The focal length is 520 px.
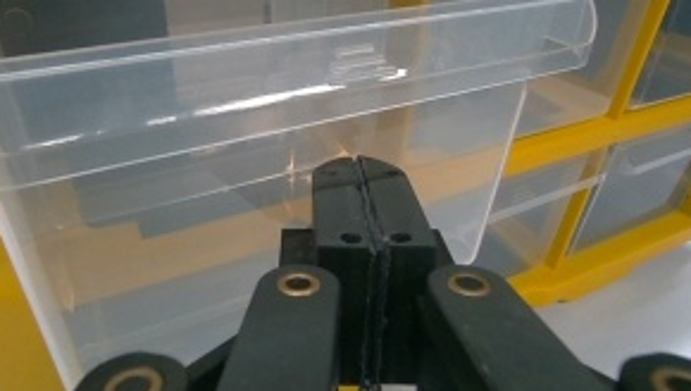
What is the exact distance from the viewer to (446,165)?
0.16 metres

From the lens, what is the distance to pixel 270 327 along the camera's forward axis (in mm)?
66

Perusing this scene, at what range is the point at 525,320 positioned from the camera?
7.0 cm

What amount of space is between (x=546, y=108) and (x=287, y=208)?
0.14 metres

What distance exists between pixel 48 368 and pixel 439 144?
0.425 ft

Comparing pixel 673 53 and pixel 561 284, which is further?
pixel 561 284

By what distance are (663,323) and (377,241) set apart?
28.9 centimetres

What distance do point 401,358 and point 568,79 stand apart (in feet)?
0.57

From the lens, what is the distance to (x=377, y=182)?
11.0 centimetres

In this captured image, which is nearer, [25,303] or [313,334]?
[313,334]

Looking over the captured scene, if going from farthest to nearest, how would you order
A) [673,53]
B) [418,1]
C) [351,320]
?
[673,53] → [418,1] → [351,320]

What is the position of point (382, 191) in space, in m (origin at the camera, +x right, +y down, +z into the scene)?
(0.007, -0.001, 0.104)

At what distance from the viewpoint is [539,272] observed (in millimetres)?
298

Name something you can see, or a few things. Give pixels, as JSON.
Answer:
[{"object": "clear drawer", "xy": [248, 110]}]

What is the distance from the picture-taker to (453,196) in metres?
0.17

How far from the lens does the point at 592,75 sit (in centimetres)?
22.6

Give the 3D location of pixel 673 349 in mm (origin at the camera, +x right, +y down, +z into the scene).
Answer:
(175, 82, 296)

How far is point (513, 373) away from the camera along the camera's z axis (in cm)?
6.0
